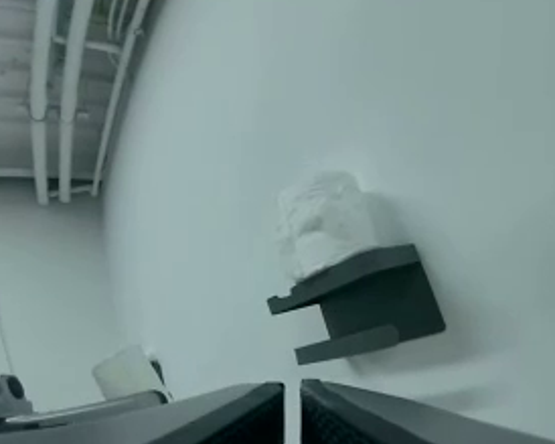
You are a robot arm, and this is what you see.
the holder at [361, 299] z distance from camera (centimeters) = 36.4
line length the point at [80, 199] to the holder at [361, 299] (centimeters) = 262.3
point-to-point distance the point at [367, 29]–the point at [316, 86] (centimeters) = 11.0
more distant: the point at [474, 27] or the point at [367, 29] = point at [367, 29]
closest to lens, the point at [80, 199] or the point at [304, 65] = point at [304, 65]
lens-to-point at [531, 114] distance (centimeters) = 21.6
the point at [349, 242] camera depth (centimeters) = 29.2
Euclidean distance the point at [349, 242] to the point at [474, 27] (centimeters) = 25.9
